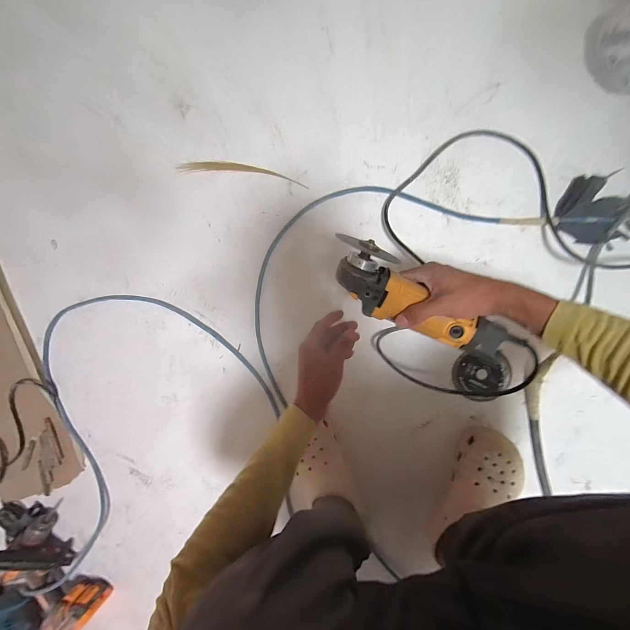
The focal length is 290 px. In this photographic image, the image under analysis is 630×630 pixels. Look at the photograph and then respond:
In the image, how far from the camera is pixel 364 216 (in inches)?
20.67

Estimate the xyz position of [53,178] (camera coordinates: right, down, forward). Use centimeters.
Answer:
(-53.4, -27.8, 58.9)

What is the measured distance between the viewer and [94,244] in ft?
1.94

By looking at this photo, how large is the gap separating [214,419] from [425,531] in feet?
1.51

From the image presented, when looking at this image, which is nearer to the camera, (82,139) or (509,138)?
(509,138)

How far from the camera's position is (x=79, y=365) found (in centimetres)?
61.8

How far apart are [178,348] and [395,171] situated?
53.4cm

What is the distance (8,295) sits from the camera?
618 millimetres

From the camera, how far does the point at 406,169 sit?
50.6 centimetres

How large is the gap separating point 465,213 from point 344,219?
0.21 metres

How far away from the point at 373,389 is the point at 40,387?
69.6 centimetres

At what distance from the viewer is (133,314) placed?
0.58m

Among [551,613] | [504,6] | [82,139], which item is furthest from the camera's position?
[82,139]

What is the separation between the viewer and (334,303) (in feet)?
1.76

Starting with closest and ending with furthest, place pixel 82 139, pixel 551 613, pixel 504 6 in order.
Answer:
pixel 551 613
pixel 504 6
pixel 82 139

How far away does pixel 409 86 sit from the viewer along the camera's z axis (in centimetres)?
49.1

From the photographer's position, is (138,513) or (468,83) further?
(138,513)

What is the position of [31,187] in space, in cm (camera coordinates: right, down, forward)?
(-58.5, -26.4, 59.5)

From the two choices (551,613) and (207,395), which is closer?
(551,613)

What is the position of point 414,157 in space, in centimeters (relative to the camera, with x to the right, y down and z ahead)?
(17.4, -27.5, 50.4)

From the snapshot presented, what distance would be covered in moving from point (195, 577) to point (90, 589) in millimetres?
624

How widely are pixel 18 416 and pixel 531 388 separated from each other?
3.404 feet

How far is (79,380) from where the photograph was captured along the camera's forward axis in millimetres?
621
